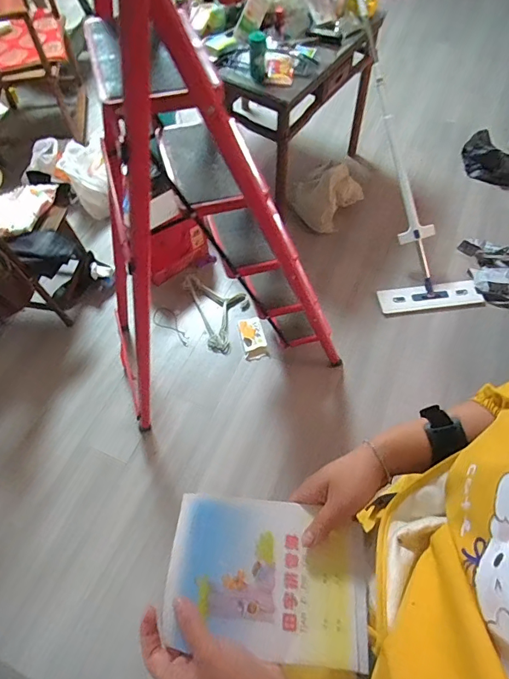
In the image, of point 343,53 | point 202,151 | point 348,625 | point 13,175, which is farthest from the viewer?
point 13,175

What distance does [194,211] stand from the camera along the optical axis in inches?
34.39

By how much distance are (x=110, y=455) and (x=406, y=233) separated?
1.489 m

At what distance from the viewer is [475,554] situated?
0.933ft

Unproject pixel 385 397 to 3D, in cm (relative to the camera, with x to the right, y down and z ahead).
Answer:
(52.0, 22.9, 164.2)

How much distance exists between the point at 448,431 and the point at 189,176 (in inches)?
31.36

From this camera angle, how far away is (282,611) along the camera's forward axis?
1.322ft

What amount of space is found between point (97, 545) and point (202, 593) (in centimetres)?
122.3

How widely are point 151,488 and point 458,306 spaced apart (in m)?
1.464

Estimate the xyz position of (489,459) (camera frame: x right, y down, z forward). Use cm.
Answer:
(18.2, 9.3, 32.1)

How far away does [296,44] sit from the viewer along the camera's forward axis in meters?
1.536

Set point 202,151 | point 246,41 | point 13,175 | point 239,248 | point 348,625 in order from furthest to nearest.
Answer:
point 13,175
point 246,41
point 239,248
point 202,151
point 348,625

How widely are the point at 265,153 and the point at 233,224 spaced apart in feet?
2.244

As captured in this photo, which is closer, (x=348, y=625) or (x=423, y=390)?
(x=348, y=625)

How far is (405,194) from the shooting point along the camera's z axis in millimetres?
1810

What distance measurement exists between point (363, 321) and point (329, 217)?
20.46 inches

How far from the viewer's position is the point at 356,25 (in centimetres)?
157.3

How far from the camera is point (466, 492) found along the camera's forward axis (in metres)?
0.327

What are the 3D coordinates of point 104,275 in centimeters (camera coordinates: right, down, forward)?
(-64.8, -27.5, 178.4)

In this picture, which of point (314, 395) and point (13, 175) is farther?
point (13, 175)

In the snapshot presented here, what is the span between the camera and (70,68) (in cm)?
203.2

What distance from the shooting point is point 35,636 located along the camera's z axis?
1.266 m

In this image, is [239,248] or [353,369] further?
[353,369]
